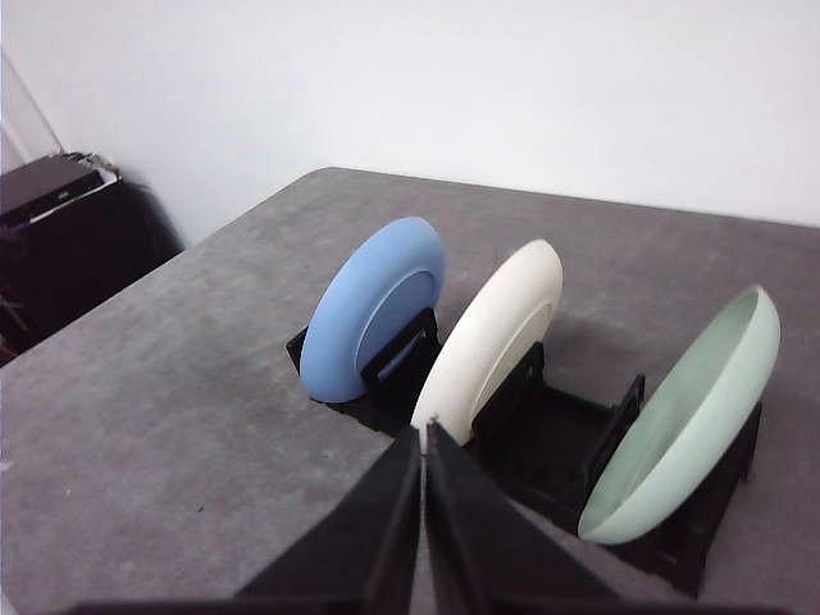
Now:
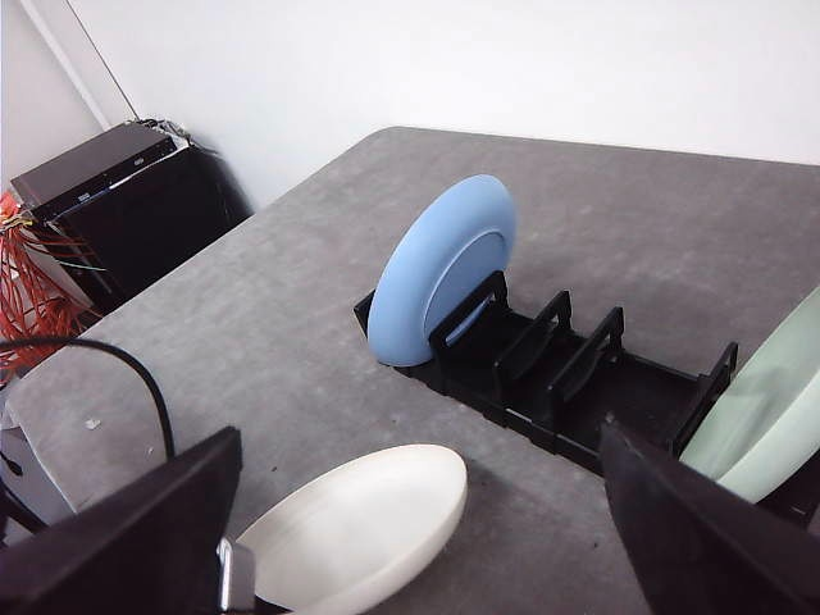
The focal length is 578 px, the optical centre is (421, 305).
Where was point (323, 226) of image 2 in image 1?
[257, 263]
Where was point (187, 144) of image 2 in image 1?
[116, 178]
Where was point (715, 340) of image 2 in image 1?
[627, 374]
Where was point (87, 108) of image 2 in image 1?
[8, 139]
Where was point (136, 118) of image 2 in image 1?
[61, 151]
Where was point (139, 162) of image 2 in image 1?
[63, 195]
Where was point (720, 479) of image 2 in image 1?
[625, 500]
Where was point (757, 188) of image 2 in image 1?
[664, 235]
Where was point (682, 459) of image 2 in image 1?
[596, 488]
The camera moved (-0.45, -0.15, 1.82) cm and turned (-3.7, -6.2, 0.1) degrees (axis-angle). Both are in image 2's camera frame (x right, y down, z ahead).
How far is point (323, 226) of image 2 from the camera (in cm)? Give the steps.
Match in image 1: (257, 263)
Lens distortion: small
With the camera's turn undone = (257, 263) rotated by (3.7, 6.2, -0.1) degrees = (322, 227)
Shift in x = 322 − 323 = -1 px, too small to triangulate
Depth ≈ 90.6 cm
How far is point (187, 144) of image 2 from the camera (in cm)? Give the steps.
Match in image 1: (116, 178)
Lens distortion: small
With the camera's turn undone = (116, 178) rotated by (3.7, 6.2, -0.1) degrees = (188, 146)
Shift in y = 146 − 144 = 2 px, too small to triangulate
Depth ≈ 183.8 cm
